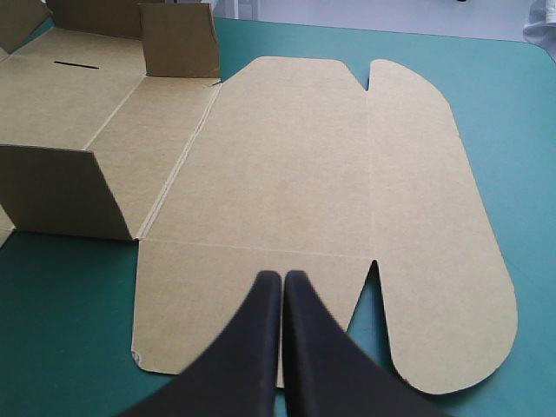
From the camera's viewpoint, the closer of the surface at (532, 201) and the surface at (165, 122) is the surface at (532, 201).
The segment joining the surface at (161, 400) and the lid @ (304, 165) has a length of 14.4 inches.
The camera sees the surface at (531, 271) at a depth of 13.0 inches.
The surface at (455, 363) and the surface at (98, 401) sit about 8.5 inches from each other.
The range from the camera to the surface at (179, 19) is 18.8 inches.
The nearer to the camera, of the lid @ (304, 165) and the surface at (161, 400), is the surface at (161, 400).
